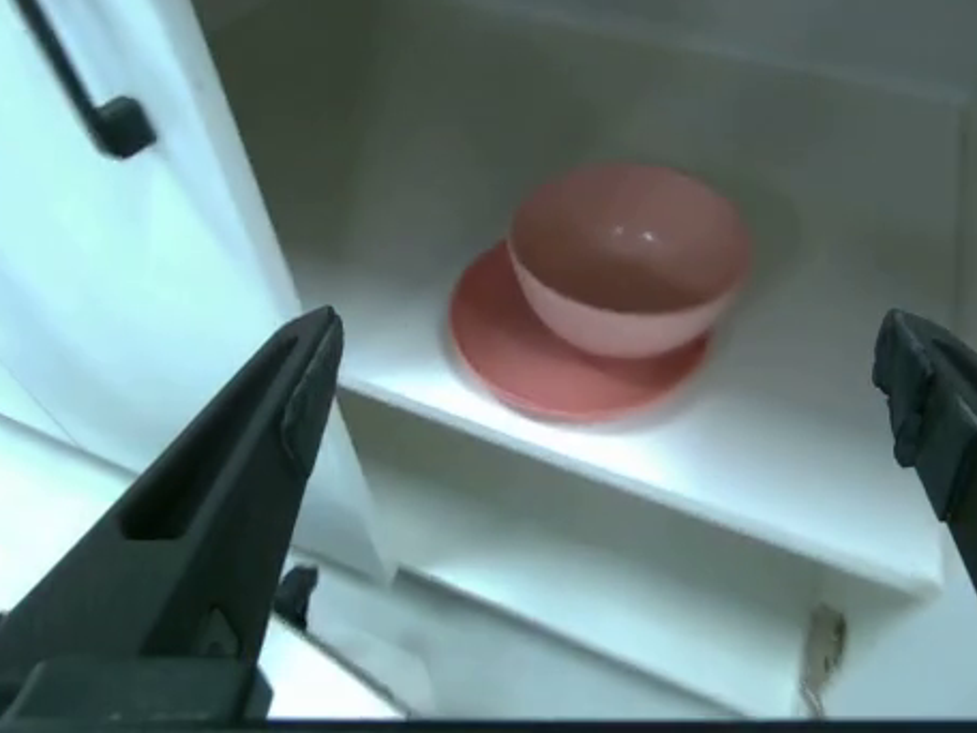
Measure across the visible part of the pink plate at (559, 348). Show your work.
Actual size ≈ 15.0 cm
Edge pixels: (453, 299), (663, 396)
Size in pixels = √((663 − 453)² + (396 − 299)²) = 231 px
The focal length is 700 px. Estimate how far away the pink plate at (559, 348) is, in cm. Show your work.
Depth = focal length × actual size ÷ size in pixels = 700 × 15.0 ÷ 231 = 45.5 cm
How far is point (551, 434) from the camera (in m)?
0.411
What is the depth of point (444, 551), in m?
0.662
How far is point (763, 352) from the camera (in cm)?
44.6
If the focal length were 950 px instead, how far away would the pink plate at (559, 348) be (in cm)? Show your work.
Depth = focal length × actual size ÷ size in pixels = 950 × 15.0 ÷ 231 = 61.7 cm
